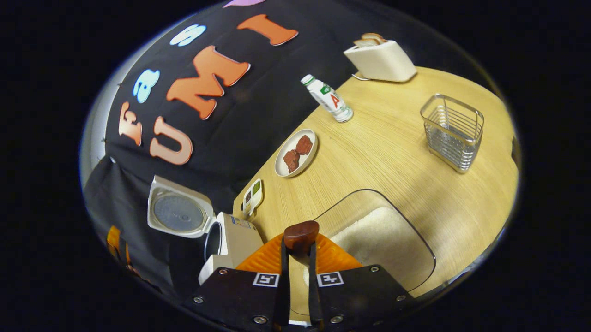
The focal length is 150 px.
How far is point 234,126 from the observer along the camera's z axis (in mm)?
668

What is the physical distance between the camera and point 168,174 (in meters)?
0.735

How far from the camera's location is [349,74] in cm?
58.8

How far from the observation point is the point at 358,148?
0.333 metres

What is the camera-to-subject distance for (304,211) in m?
0.360

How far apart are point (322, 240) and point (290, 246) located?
0.095ft

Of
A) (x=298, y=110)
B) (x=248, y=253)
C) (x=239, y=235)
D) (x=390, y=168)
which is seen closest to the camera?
(x=390, y=168)

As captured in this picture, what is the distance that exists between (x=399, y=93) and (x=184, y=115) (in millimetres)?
883

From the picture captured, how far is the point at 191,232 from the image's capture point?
15.27 inches

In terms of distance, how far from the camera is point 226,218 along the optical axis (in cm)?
38.7

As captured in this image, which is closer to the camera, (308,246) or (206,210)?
(308,246)

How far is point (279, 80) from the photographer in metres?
0.565

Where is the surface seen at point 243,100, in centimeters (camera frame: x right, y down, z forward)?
(-24.7, -36.2, 58.9)

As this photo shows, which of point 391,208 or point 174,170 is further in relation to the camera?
point 174,170

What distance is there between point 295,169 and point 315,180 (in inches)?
3.63

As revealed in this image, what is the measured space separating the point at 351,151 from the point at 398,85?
302 mm

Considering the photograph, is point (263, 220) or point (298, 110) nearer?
point (263, 220)

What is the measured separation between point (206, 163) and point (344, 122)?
0.783m

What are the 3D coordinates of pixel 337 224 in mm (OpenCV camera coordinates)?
(81, 126, 269)

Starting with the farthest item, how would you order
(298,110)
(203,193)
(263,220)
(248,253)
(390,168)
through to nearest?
(203,193), (298,110), (263,220), (248,253), (390,168)

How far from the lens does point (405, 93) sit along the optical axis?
0.273 m

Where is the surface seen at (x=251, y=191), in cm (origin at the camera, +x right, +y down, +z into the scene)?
(-20.5, 11.6, 66.0)

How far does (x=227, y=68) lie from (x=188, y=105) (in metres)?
0.275
